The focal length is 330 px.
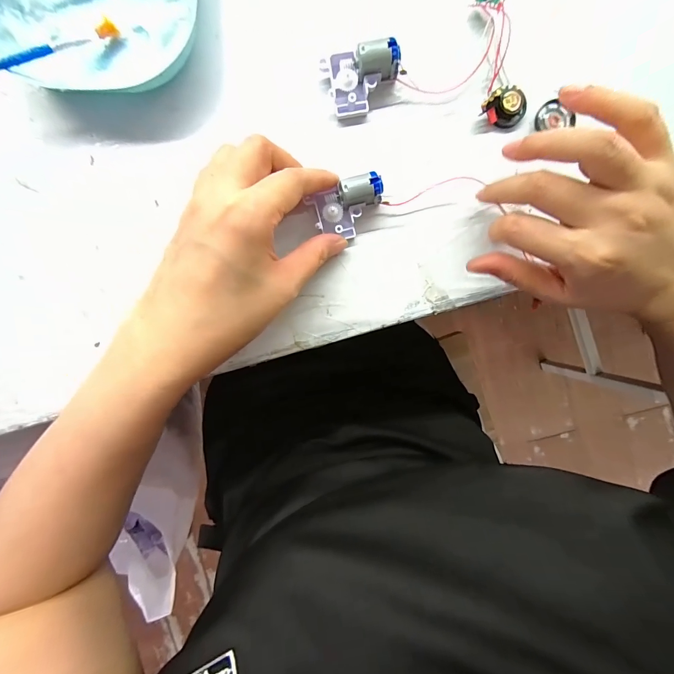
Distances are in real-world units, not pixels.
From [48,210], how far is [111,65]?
0.340ft

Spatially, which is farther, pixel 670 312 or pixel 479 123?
pixel 479 123

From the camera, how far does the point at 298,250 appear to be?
19.7 cm

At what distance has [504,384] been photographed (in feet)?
3.177

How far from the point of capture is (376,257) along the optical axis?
233mm

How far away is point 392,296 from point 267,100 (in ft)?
0.532

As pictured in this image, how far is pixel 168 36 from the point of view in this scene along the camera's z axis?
211mm

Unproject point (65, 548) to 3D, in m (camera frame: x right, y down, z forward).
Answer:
(-0.161, 0.125, 0.196)

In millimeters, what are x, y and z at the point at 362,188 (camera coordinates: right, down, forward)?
(16, -94, 209)

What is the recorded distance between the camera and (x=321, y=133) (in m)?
0.225

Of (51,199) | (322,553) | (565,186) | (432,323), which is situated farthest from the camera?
(432,323)

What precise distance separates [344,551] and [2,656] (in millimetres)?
185

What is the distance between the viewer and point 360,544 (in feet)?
0.639

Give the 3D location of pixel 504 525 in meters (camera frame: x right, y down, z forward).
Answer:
(0.100, 0.112, 0.197)

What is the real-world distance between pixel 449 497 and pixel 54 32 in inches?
15.48

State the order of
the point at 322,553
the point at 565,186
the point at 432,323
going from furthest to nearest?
the point at 432,323
the point at 322,553
the point at 565,186

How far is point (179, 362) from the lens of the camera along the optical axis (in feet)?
0.548

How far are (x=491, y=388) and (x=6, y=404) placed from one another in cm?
100.9

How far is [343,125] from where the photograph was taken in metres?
0.226

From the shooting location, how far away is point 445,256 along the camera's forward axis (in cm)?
23.4

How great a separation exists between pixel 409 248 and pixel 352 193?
5.5cm

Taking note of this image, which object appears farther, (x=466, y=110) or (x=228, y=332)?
(x=466, y=110)

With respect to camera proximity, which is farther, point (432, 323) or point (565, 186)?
point (432, 323)
